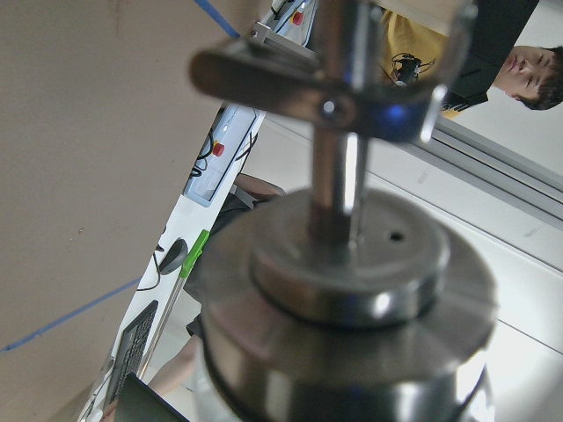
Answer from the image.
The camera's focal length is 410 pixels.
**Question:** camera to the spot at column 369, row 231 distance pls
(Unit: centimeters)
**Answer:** 12.1

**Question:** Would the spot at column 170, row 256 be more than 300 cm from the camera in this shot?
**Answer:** no

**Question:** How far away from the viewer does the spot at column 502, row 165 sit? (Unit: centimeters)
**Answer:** 53.7

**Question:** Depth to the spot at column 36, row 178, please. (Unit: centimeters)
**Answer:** 32.8

